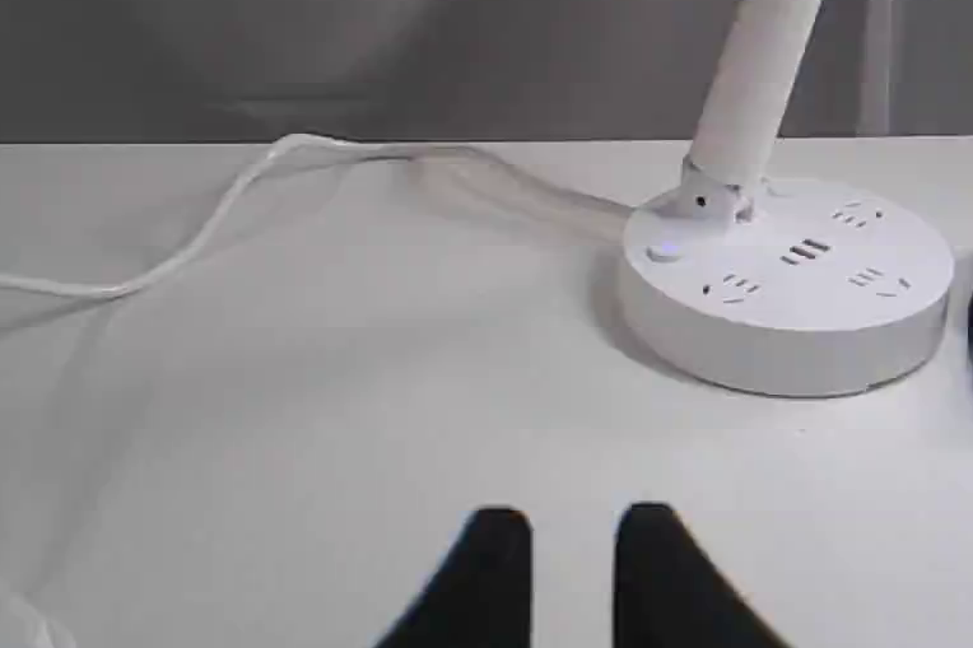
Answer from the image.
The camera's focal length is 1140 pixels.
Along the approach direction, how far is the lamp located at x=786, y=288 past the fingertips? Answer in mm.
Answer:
334 mm
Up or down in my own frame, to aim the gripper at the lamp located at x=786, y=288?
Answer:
down
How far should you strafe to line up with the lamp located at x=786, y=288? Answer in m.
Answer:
0.094 m right
